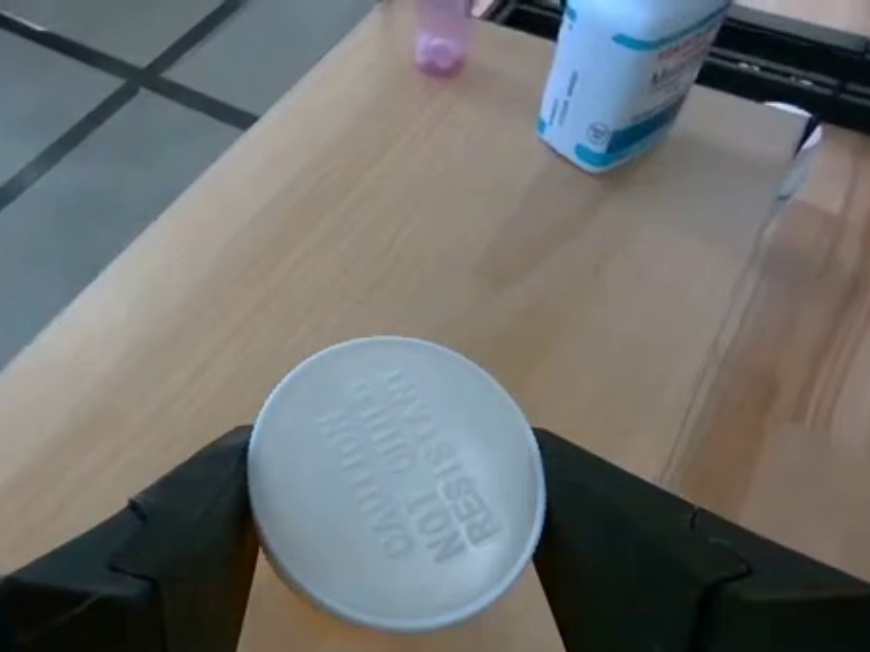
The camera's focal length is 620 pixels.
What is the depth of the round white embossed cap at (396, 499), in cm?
9.3
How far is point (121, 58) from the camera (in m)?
1.958
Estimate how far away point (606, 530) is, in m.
0.077
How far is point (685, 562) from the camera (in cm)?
6.3
